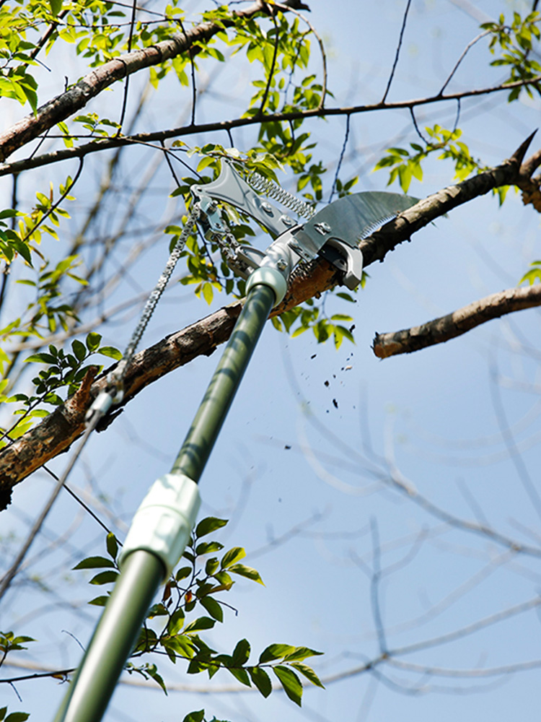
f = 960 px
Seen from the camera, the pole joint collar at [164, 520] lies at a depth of 59.5 cm.
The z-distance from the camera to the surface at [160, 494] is 60.8 cm.
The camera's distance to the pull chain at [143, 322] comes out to 70.2 cm.
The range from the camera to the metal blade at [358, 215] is 95.5 cm.
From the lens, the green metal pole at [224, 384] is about 66.7 cm away.
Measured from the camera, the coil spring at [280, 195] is 92.2 cm away.
